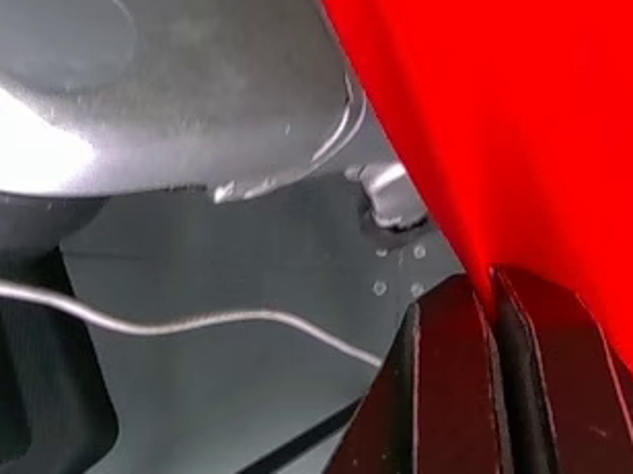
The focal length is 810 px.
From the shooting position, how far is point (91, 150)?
1.009 feet

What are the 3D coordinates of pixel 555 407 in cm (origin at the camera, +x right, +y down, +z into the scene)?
(2.0, 1.4, 6.6)

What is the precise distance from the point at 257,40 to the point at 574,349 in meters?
0.30

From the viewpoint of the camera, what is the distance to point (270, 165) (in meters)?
0.38

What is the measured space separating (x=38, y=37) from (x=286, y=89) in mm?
104

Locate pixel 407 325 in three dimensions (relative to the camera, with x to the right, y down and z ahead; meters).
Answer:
(0.009, 0.009, 0.081)

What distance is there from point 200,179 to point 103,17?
79mm

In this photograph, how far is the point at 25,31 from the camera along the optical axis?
0.30 meters

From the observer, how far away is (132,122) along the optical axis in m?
0.31

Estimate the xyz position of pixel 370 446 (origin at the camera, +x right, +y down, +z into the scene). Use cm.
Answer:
(0.5, 1.8, 6.8)

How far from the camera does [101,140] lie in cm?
30.8

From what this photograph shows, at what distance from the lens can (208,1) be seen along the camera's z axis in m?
0.34

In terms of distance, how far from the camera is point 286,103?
14.24 inches

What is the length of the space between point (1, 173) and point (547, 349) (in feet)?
0.88

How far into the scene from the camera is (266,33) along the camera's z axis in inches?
13.87

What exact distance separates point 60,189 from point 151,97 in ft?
0.16

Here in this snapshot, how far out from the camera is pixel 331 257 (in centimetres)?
84.8
